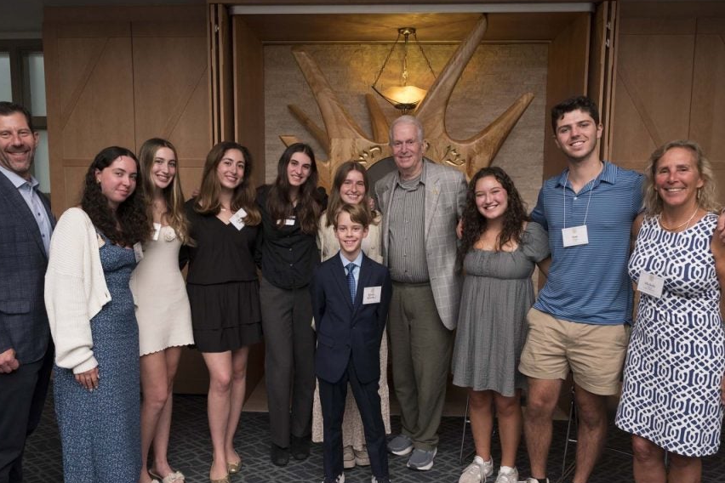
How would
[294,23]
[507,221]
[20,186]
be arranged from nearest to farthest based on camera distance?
[20,186], [507,221], [294,23]

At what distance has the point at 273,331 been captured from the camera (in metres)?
3.16

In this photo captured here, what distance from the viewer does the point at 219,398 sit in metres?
3.03

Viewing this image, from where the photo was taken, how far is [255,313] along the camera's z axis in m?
3.10

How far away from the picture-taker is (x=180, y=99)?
4.43 metres

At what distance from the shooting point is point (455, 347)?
9.81 feet

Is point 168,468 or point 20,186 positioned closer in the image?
point 20,186

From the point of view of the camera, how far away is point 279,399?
10.6ft

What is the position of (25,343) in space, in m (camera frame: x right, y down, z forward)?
(-1.37, 0.42, 2.34)

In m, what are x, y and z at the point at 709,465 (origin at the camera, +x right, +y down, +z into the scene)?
(2.01, 1.30, 3.36)

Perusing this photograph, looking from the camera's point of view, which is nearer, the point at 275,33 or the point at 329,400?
the point at 329,400

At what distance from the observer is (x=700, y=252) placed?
85.1 inches

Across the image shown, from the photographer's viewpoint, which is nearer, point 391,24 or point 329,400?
point 329,400

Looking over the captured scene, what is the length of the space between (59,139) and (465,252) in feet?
10.9

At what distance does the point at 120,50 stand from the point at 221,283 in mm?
2472

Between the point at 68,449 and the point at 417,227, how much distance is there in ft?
6.31

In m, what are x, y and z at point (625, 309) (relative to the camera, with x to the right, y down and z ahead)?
(1.17, 0.30, 2.59)

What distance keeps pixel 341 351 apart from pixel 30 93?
4562 millimetres

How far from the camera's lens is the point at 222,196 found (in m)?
3.00

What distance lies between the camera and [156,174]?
2711mm

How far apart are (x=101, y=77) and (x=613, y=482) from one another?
14.5ft

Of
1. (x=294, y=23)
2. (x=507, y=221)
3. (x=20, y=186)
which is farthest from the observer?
(x=294, y=23)

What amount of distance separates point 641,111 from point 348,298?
2.87m
